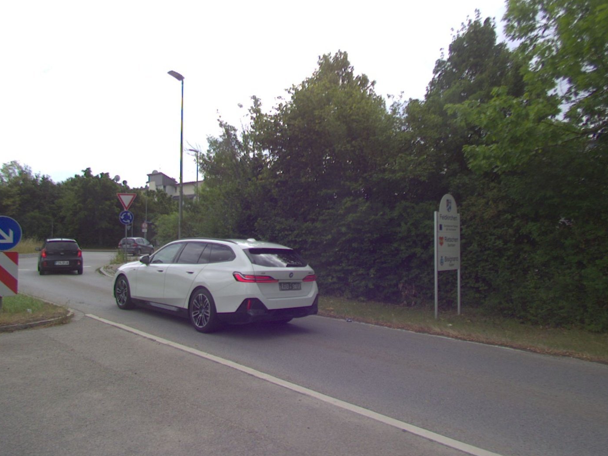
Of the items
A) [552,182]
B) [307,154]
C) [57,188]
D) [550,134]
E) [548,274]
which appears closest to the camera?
[550,134]

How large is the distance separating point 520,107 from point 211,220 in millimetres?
10312

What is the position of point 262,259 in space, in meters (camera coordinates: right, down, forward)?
(-0.60, 0.43, 6.27)

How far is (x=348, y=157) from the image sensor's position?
458 inches

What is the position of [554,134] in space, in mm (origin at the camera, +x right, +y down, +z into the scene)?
(4368, -1603, 7911)

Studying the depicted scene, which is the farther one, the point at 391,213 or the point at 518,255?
the point at 391,213

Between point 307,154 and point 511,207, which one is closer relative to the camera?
point 511,207

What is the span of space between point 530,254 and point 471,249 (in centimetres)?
119

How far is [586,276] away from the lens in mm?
8679

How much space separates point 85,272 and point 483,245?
49.4 feet

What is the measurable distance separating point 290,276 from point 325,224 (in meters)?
5.45

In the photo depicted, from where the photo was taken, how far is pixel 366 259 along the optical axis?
36.9ft

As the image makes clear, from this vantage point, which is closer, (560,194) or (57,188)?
(560,194)

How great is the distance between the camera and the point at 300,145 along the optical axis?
37.9ft

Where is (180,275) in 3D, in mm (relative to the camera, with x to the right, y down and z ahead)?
(-2106, 786, 7319)

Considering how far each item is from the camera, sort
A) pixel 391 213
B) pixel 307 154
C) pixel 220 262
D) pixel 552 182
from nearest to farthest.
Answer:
pixel 220 262 → pixel 552 182 → pixel 391 213 → pixel 307 154

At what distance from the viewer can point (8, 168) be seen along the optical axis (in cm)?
5222

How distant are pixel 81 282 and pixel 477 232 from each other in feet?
37.0

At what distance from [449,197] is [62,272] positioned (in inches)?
593

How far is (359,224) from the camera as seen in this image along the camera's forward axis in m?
12.1

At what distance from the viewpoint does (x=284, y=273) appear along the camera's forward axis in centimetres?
613

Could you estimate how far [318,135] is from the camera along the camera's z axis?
11.2 m

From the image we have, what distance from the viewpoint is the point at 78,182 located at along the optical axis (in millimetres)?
51738
